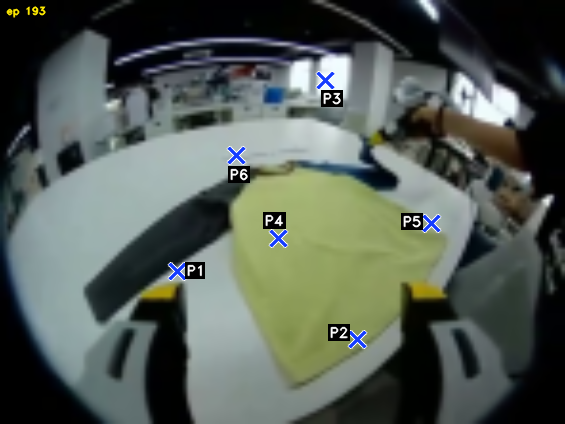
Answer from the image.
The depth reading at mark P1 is 21 centimeters.
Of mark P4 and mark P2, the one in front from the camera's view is mark P2.
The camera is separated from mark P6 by 56 centimeters.
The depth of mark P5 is 34 centimeters.
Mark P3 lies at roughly 512 centimeters from the camera.
